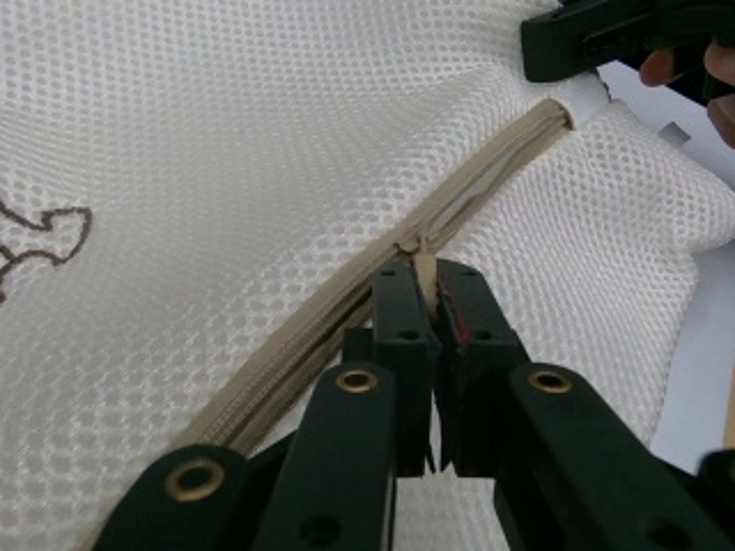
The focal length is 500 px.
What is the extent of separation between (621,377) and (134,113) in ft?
0.61

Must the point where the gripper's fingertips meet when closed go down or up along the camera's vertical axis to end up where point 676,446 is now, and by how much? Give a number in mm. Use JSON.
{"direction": "down", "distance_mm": 62}

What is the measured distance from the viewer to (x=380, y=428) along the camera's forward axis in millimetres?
61

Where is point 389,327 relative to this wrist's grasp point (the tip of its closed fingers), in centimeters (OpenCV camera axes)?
(-0.8, 0.1, -3.3)

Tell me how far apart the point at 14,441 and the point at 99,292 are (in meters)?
0.04

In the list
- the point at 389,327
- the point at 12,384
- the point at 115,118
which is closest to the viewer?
the point at 389,327

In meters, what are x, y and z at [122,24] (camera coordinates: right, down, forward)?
(-0.097, -0.100, 0.198)

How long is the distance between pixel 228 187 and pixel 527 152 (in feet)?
0.34

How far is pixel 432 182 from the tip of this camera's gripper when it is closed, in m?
0.04

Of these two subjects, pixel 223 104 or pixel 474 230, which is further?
pixel 223 104

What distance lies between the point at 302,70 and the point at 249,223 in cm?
9.3

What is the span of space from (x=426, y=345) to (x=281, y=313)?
0.04 m

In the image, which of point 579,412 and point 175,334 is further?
point 175,334

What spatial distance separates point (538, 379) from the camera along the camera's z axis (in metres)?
0.07

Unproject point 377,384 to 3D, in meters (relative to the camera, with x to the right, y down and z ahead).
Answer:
(0.001, 0.015, 0.069)

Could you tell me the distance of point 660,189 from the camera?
19.3 centimetres

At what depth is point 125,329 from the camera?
11.0 centimetres

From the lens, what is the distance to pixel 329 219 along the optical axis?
0.395ft

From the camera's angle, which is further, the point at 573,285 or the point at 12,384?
the point at 573,285

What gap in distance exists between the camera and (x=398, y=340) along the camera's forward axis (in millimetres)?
76

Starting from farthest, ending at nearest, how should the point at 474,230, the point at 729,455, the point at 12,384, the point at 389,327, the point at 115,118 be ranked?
the point at 115,118 → the point at 474,230 → the point at 12,384 → the point at 389,327 → the point at 729,455

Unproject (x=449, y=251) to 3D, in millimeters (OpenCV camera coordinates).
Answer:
(22, -7, 135)

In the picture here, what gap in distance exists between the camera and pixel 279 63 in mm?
202

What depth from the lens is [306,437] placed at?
0.198 feet

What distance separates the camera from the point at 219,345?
0.329 ft

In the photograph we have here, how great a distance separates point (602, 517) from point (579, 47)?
180 mm

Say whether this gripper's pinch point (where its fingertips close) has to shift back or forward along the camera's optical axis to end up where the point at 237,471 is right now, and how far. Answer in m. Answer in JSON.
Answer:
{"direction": "back", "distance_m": 0.056}
